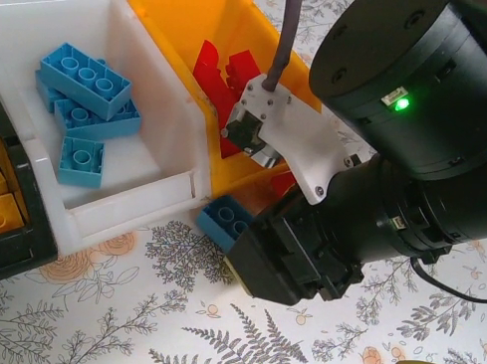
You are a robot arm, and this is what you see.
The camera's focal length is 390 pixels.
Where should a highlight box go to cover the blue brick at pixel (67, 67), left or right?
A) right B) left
B
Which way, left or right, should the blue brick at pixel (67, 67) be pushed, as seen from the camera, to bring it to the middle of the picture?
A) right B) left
A
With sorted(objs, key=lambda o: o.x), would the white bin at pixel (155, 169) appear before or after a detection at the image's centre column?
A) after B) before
B
